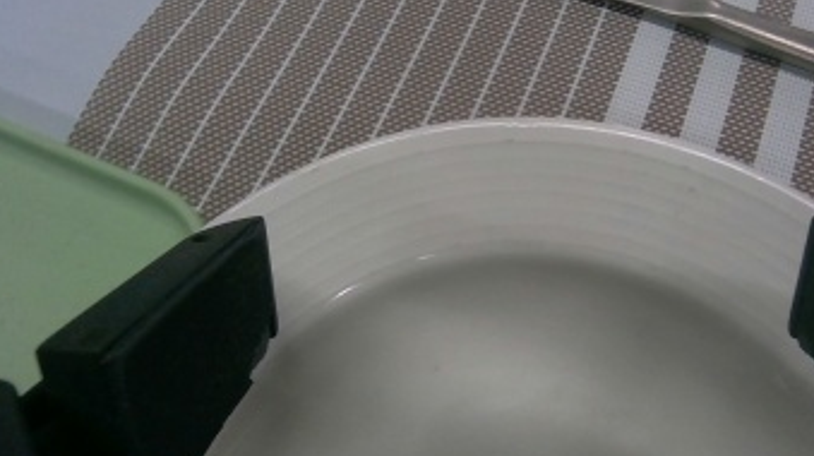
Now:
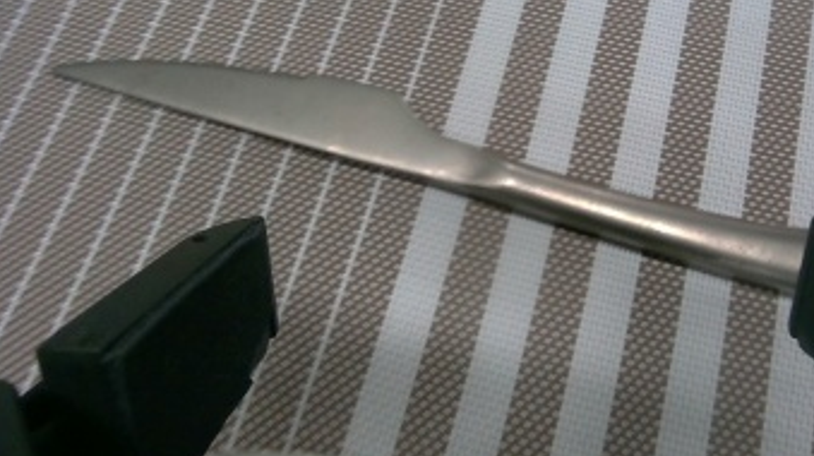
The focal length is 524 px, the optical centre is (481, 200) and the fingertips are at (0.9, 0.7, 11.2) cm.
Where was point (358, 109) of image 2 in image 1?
out of view
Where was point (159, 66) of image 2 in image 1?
out of view
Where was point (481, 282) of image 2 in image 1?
[684, 89]
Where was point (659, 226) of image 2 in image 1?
out of view
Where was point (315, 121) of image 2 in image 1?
out of view
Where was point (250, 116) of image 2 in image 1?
out of view
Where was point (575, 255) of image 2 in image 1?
[760, 76]
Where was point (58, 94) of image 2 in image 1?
out of view
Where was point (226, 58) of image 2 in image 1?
out of view
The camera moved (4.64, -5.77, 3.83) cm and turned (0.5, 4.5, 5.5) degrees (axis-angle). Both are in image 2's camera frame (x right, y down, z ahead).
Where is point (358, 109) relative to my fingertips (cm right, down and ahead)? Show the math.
In image 1: out of view, so can't triangulate
Depth ≈ 13.8 cm
Right of the camera = (x - centre x) · depth / focal length = (358 - 481) · 13.8 / 524 = -3.2 cm
Down from the camera = (y - centre y) · depth / focal length = (109 - 200) · 13.8 / 524 = -2.4 cm
From the fingertips = (right, down, depth) - fingertips = (-3.2, -2.4, 13.8) - (0.9, 0.7, 11.2) = (-4.1, -3.1, 2.6) cm
Is that point where the fingertips would close? no
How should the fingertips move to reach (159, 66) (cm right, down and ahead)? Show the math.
In image 1: out of view, so can't triangulate
Depth ≈ 14.2 cm
Right of the camera = (x - centre x) · depth / focal length = (159 - 481) · 14.2 / 524 = -8.7 cm
Down from the camera = (y - centre y) · depth / focal length = (66 - 200) · 14.2 / 524 = -3.6 cm
From the fingertips = (right, down, depth) - fingertips = (-8.7, -3.6, 14.2) - (0.9, 0.7, 11.2) = (-9.6, -4.3, 3.0) cm
Is that point where the fingertips would close? no
